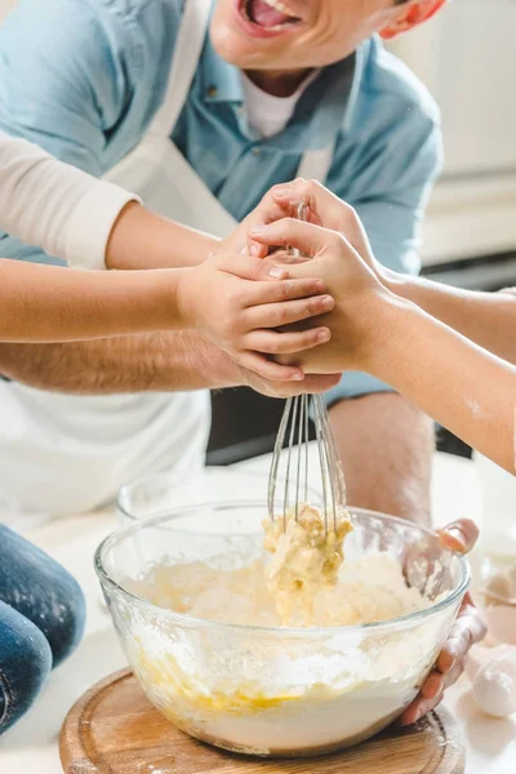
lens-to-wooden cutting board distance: 1022 mm
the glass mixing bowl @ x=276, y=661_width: 203 mm
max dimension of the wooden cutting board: 254 mm
